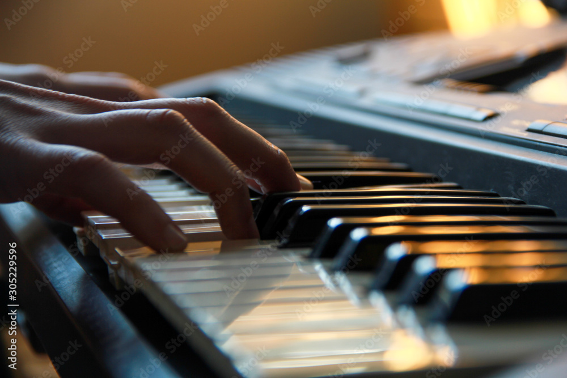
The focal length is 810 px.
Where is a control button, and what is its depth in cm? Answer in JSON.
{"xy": [436, 106], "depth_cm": 30.8}
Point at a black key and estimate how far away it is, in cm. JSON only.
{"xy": [327, 212], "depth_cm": 22.6}
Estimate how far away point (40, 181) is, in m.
0.227
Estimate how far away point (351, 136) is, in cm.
34.4
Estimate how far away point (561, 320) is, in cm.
17.7
